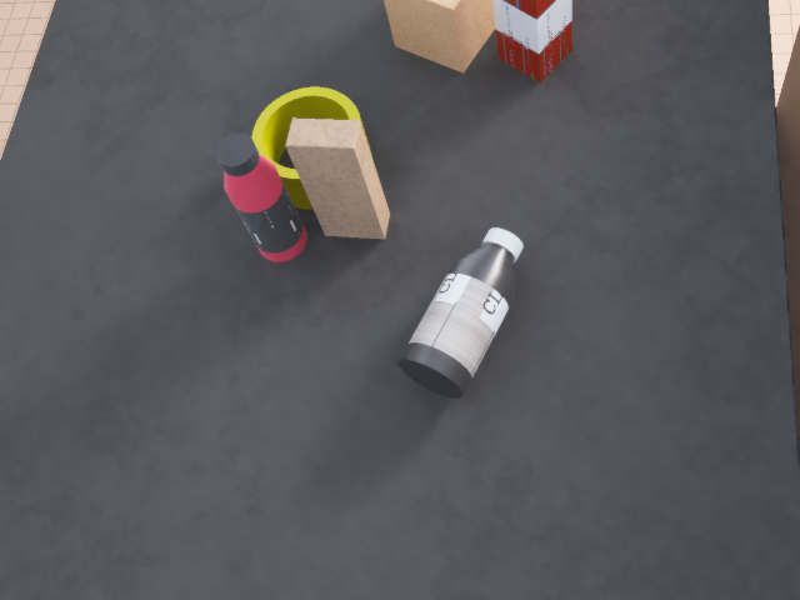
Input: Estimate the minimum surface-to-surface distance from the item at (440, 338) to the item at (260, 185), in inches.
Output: 5.3 inches
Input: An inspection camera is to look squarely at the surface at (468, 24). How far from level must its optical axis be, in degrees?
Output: 0 deg
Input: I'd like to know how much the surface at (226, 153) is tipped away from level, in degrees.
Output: 0 deg
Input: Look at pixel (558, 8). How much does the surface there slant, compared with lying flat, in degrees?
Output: 90 deg
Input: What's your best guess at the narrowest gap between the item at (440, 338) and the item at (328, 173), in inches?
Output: 3.0 inches
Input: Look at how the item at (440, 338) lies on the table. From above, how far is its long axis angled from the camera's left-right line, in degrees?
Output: 62 deg
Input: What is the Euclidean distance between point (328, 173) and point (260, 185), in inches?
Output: 2.0 inches
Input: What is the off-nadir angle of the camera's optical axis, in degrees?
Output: 29 deg
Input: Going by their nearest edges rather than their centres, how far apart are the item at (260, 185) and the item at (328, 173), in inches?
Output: 0.6 inches
